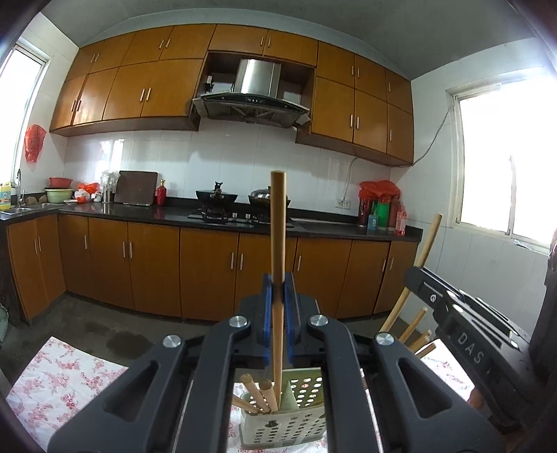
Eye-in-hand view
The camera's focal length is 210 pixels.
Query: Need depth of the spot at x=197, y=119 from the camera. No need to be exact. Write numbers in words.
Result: One hundred forty-eight centimetres
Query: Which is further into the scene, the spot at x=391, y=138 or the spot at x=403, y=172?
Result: The spot at x=403, y=172
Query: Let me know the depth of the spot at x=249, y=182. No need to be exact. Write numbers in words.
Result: One hundred seventy-four centimetres
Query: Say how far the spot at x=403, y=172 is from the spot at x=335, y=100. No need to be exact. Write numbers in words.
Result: Ninety-eight centimetres
